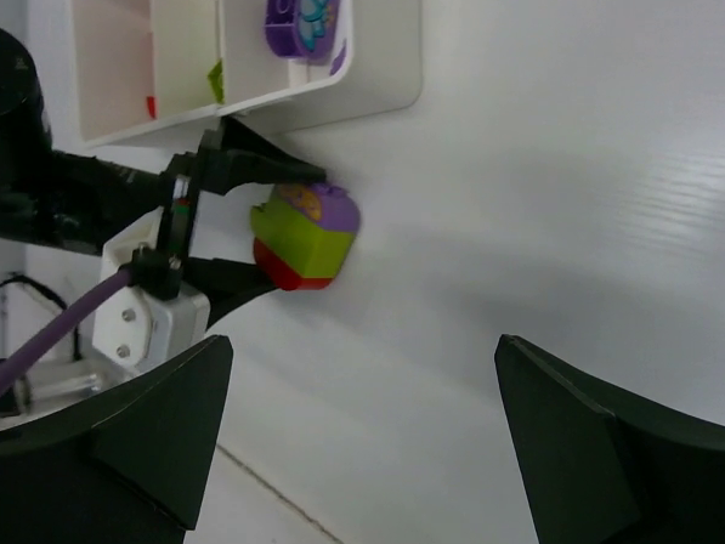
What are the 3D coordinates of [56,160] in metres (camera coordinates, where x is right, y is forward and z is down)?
(-0.163, 0.255, -0.059)

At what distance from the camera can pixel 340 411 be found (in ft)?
1.257

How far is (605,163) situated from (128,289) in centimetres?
24.4

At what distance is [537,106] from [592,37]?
0.140 feet

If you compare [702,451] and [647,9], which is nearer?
[702,451]

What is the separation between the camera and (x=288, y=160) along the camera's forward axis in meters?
0.331

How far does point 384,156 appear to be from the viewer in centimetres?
33.8

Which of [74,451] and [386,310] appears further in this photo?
[386,310]

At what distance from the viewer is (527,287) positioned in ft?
0.929

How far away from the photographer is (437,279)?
32.0 cm

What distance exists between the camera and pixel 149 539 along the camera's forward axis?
0.093 meters

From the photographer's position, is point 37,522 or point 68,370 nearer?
point 37,522

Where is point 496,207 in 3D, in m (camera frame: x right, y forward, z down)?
(0.082, 0.291, -0.040)

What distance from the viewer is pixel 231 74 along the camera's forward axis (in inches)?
13.22

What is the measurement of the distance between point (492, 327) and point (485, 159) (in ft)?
0.341

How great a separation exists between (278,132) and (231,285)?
5.47 inches

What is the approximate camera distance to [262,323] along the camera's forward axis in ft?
1.416

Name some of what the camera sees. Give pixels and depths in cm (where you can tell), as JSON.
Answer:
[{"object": "purple brick", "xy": [302, 10], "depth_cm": 32.2}, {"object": "red scrap", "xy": [151, 105]}, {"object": "green scrap", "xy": [215, 83]}]
